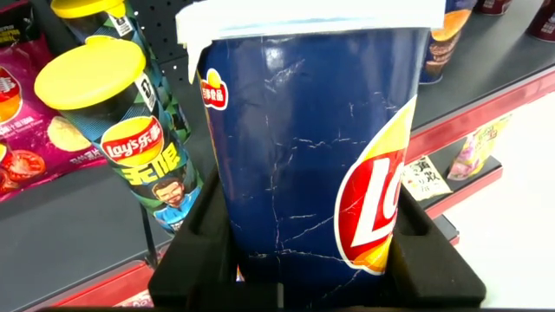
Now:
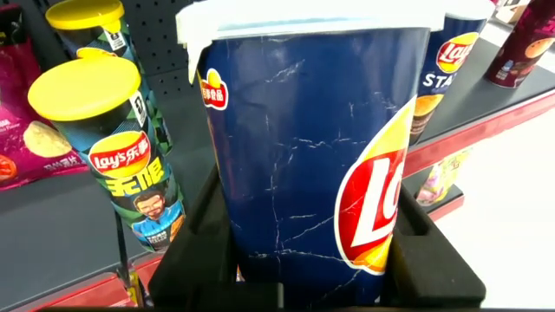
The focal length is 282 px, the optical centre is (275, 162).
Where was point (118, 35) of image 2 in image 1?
[124, 19]
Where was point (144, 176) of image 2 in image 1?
[159, 163]
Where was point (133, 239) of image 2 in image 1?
[157, 227]
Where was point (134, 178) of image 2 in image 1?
[150, 166]
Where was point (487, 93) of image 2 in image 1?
[531, 50]
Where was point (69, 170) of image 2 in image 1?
[94, 162]
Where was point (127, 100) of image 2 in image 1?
[133, 84]
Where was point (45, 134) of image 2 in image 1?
[67, 129]
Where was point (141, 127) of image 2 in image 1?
[151, 112]
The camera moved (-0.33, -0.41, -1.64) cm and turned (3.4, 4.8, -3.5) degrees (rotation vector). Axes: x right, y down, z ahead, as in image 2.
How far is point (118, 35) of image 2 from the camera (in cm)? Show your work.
In image 1: (124, 19)
Lens distortion: small
Without the rotation = (124, 19) rotated by (-3.4, -4.8, 3.5) degrees = (106, 23)
Disparity in x = 106 - 118 = -12 px
Pixels from centre = 106 - 275 = -169 px
Depth = (focal length * move right - pixels from centre * move ahead) / disparity = (282 * (-0.33) - (-169) * (-1.64)) / (-12) = (-93.06 - 277.16) / (-12) = -370.22 / (-12) = 30.9 cm
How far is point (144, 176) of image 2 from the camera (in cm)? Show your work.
In image 1: (159, 163)
Lens distortion: small
Without the rotation = (159, 163) rotated by (-3.4, -4.8, 3.5) degrees = (130, 172)
Disparity in x = 130 - 144 = -14 px
Pixels from centre = 130 - 275 = -145 px
Depth = (focal length * move right - pixels from centre * move ahead) / disparity = (282 * (-0.33) - (-145) * (-1.64)) / (-14) = (-93.06 - 237.8) / (-14) = -330.86 / (-14) = 23.6 cm
